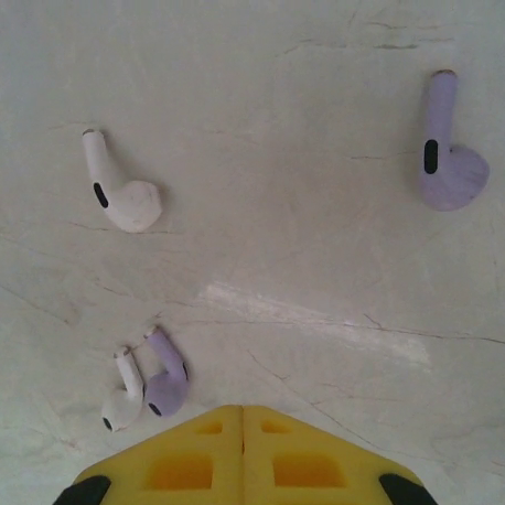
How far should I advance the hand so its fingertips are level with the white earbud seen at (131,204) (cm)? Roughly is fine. about 5 cm
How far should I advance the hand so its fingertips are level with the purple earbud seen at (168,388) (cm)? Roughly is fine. about 5 cm
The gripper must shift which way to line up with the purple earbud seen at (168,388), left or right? left
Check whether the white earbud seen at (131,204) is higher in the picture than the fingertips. yes
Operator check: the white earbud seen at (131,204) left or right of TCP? left
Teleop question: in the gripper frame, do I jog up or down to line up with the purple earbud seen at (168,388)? down
